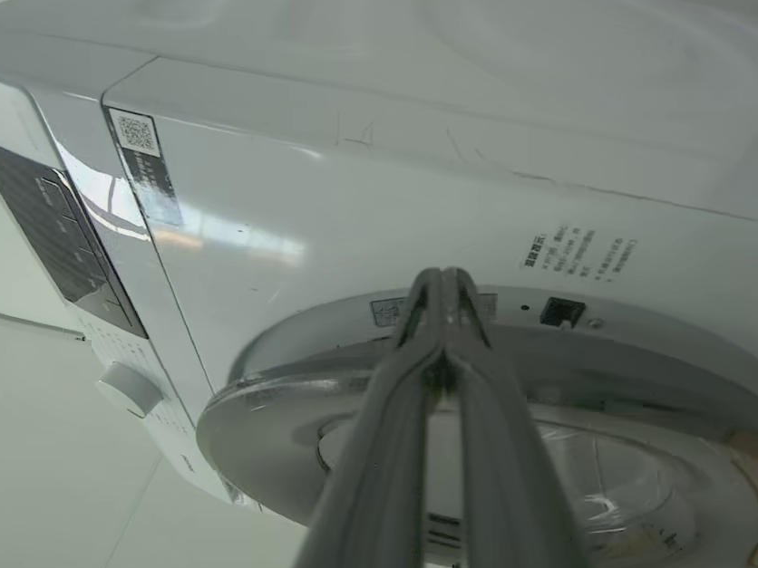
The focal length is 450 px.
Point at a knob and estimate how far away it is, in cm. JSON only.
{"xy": [126, 388], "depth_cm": 38.1}
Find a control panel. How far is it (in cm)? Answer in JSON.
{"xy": [53, 225], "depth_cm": 26.1}
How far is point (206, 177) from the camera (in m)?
0.210
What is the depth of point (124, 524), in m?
1.220
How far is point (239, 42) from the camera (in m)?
0.271
